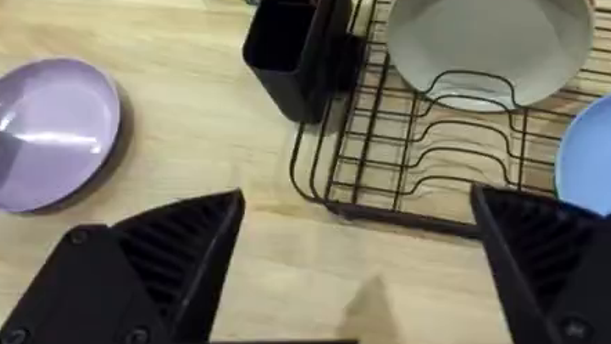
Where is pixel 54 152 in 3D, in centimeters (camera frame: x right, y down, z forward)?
(-26.4, -2.1, 55.9)

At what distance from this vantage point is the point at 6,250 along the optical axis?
0.530 metres

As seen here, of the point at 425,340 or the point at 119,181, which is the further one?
the point at 119,181

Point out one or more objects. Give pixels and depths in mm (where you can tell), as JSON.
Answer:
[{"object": "black wire rack", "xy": [372, 147]}, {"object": "white plate", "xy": [490, 22], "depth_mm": 433}]

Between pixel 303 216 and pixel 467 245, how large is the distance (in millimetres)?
157

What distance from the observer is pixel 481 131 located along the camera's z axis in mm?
491

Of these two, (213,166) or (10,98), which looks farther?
(10,98)

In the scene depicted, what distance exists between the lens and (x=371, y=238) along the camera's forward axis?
0.473 m

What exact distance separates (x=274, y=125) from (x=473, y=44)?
0.706ft

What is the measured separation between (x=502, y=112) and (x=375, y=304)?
0.228m

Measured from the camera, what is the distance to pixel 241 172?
0.520m

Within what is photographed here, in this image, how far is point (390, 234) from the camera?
1.546 ft

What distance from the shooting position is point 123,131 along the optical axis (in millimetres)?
559

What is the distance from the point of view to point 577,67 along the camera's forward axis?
0.423m

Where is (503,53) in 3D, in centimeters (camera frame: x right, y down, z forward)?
(18.4, -11.1, 45.2)

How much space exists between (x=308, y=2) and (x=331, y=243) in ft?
0.793

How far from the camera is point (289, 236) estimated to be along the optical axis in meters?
0.487
